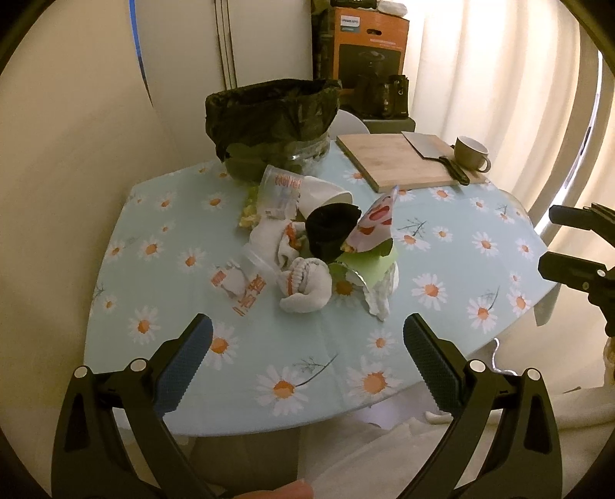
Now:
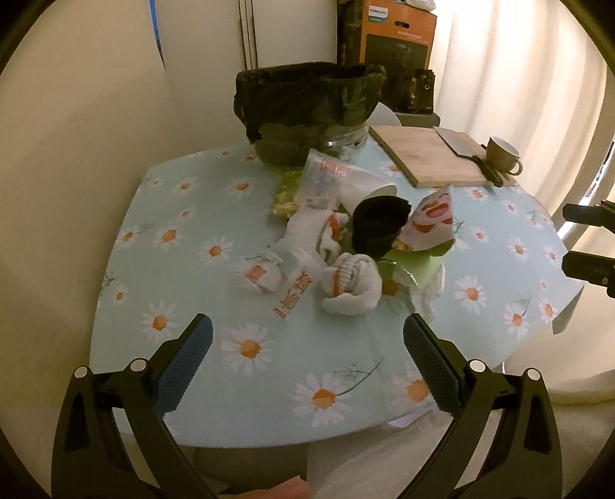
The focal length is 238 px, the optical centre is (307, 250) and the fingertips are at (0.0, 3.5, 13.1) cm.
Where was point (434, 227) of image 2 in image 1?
[375, 229]
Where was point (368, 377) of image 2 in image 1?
[324, 369]
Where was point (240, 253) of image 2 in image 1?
[211, 262]
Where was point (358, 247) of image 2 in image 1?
[315, 252]
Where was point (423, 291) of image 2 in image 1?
[376, 290]
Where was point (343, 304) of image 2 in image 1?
[296, 303]
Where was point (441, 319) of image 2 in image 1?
[397, 315]
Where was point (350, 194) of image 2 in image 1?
[308, 203]
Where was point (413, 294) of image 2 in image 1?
[367, 293]
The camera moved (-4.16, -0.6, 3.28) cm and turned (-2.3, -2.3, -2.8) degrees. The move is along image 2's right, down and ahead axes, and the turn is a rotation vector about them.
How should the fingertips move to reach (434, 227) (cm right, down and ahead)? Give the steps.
Same point in image 1: (375, 229)
Lens distortion: too large to triangulate
Estimated depth ≈ 21.1 cm
Right of the camera ≈ 12.6 cm
Down from the camera ≈ -2.3 cm
Offset = (right, down, depth) − fingertips = (12.6, -2.3, 21.1) − (0.0, 3.5, 13.1) = (12.6, -5.8, 8.0) cm
Would the fingertips close on that exact spot? no
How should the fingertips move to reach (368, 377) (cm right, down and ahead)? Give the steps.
Same point in image 1: (324, 369)
Lens distortion: too large to triangulate
Estimated depth ≈ 22.2 cm
Right of the camera ≈ 6.5 cm
Down from the camera ≈ 13.6 cm
Offset = (right, down, depth) − fingertips = (6.5, 13.6, 22.2) − (0.0, 3.5, 13.1) = (6.5, 10.1, 9.1) cm
Would the fingertips close on that exact spot? no
